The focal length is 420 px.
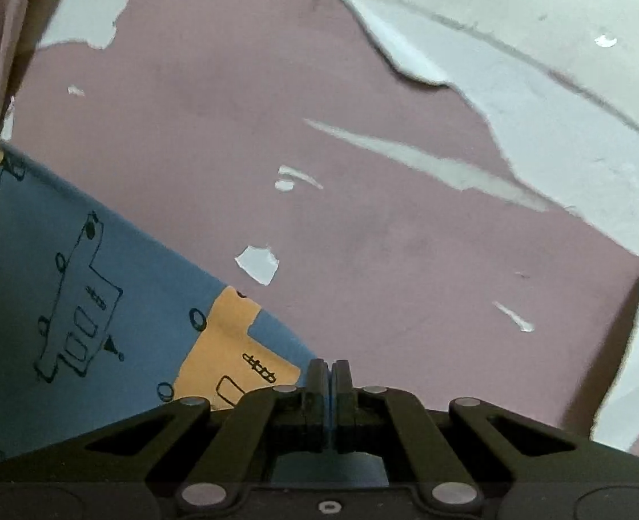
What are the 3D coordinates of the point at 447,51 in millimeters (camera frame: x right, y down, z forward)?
(74, -120, 218)

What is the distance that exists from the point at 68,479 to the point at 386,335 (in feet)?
0.769

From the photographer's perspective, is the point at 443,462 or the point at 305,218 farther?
the point at 305,218

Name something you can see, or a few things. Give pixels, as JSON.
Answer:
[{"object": "pants", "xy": [57, 274]}]

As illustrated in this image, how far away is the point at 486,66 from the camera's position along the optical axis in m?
0.212

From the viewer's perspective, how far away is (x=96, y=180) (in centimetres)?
32.9

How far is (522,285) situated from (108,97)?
1.123ft

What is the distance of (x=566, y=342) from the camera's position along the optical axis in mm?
229

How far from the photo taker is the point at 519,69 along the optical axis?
0.205 meters

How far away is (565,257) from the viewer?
0.722ft

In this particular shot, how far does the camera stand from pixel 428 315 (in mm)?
258

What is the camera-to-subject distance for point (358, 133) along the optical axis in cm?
24.9

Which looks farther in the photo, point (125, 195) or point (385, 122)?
point (125, 195)

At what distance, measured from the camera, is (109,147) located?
31.8 cm

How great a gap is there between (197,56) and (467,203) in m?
0.211

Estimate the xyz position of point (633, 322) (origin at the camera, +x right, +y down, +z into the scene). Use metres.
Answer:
(0.193, 0.038, 0.209)

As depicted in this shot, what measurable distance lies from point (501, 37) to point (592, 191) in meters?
0.102

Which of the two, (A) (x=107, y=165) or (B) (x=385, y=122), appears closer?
(B) (x=385, y=122)
